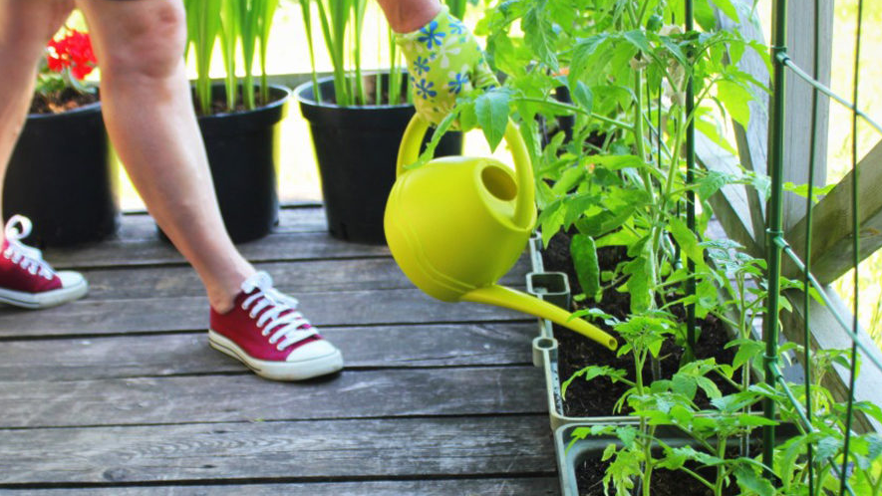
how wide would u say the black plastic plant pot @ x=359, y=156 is approx. 32 cm
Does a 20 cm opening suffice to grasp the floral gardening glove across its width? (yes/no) yes
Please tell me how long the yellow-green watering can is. approx. 43 cm
